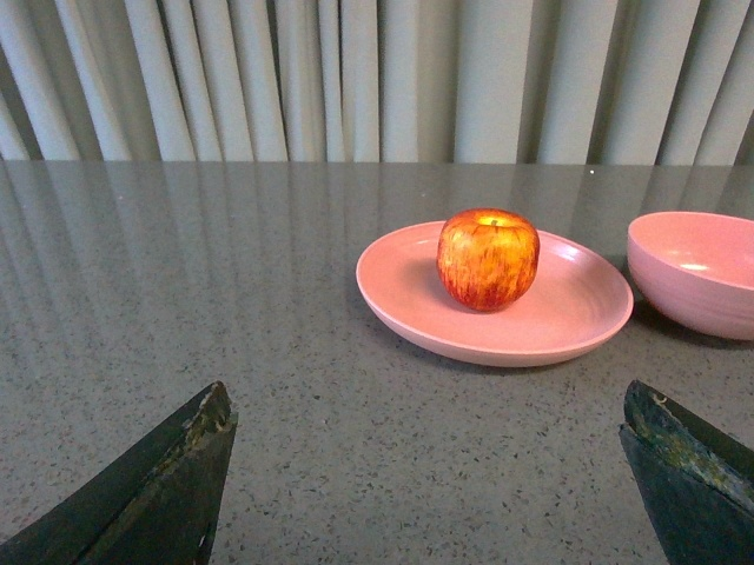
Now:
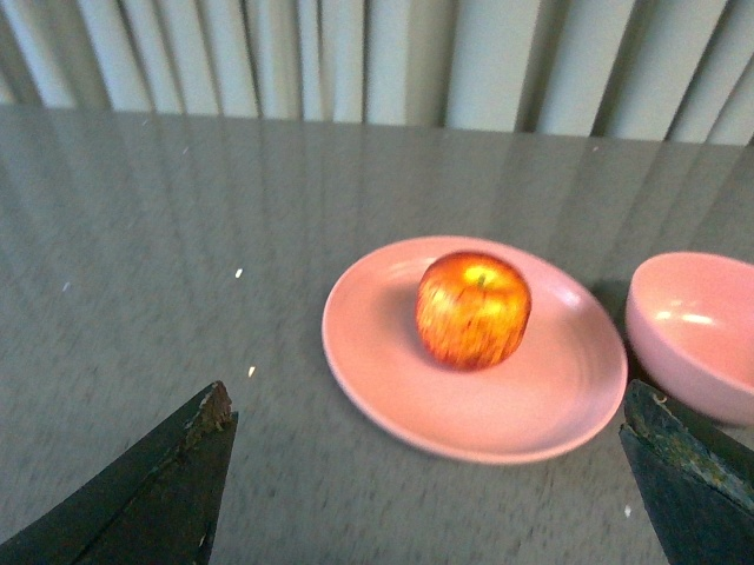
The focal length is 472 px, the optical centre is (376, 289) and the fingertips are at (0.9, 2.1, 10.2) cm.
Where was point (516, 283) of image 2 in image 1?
[524, 225]
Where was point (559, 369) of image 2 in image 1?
[571, 310]
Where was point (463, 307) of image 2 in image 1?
[479, 239]
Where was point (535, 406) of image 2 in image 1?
[552, 333]
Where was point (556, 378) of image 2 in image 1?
[570, 316]
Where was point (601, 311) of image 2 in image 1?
[606, 263]
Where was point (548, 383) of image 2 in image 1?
[562, 319]
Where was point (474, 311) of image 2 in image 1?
[488, 241]
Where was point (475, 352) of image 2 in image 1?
[493, 281]
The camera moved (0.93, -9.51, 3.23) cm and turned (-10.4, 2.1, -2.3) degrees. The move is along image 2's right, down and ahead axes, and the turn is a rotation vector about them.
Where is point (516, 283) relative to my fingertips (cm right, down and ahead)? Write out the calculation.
Match in image 1: (524, 225)
Lens distortion: small
Corrected for the turn = (524, 225) rotated by (10.4, -2.1, 2.3) degrees = (515, 142)
Parallax in y = 142 - 283 = -141 px
Pixels from centre = 142 - 289 = -147 px
Depth = (focal length × move down - pixels from centre × move ahead) / parallax = (472 × (-9.51) - (-147) × 3.23) / (-141) = (-4488.72 - (-474.81)) / (-141) = -4013.91 / (-141) = 28.5 cm
Right of the camera = (x - centre x) × depth / focal length = (516 - 376) × 28.5 / 472 = 8.5 cm
Down from the camera = (y - centre y) × depth / focal length = (283 - 289) × 28.5 / 472 = -0.4 cm
Offset = (right, down, depth) - fingertips = (8.5, -0.4, 28.5) - (0.9, 2.1, 10.2) = (7.6, -2.5, 18.3) cm
Between the fingers? no
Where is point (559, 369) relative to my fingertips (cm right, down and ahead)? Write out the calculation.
Match in image 1: (571, 310)
Lens distortion: small
Corrected for the turn = (571, 310) rotated by (10.4, -2.1, 2.3) degrees = (553, 232)
Parallax in y = 232 - 369 = -137 px
Pixels from centre = 232 - 289 = -57 px
Depth = (focal length × move down - pixels from centre × move ahead) / parallax = (472 × (-9.51) - (-57) × 3.23) / (-137) = (-4488.72 - (-184.11)) / (-137) = -4304.61 / (-137) = 31.4 cm
Right of the camera = (x - centre x) × depth / focal length = (559 - 376) × 31.4 / 472 = 12.2 cm
Down from the camera = (y - centre y) × depth / focal length = (369 - 289) × 31.4 / 472 = 5.3 cm
Offset = (right, down, depth) - fingertips = (12.2, 5.3, 31.4) - (0.9, 2.1, 10.2) = (11.3, 3.2, 21.2) cm
Between the fingers? no
